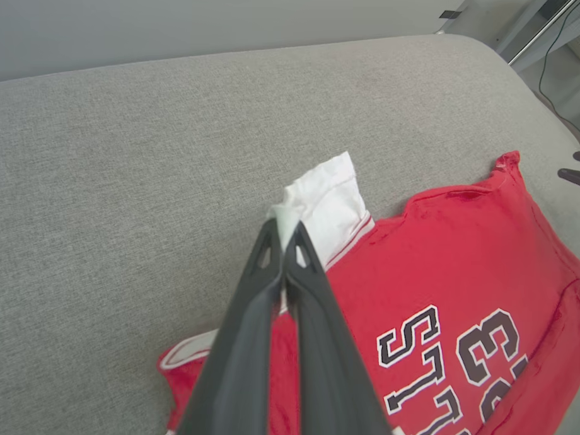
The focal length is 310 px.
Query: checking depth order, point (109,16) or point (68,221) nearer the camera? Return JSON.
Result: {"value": "point (68,221)"}
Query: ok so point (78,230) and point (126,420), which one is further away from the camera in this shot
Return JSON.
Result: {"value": "point (78,230)"}
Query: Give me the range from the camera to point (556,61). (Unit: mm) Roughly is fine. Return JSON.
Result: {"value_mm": 1628}
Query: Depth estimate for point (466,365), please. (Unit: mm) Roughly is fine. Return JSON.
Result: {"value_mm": 264}
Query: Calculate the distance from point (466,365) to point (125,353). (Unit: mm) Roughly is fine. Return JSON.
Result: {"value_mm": 264}
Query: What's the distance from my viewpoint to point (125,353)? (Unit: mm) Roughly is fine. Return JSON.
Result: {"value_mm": 180}
